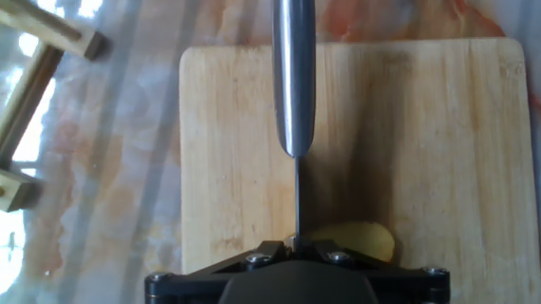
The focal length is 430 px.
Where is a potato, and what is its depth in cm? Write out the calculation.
Pixel: (362, 237)
Edges: (327, 226), (394, 246)
Size in pixels = √((394 - 327)² + (246 - 226)²) = 70 px
True size ≈ 4.5 cm
Depth = focal length · true size / size in pixels = 430 · 4.5 / 70 = 27.6 cm
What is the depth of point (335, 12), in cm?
30.8
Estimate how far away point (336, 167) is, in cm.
28.2
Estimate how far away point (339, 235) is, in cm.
27.6
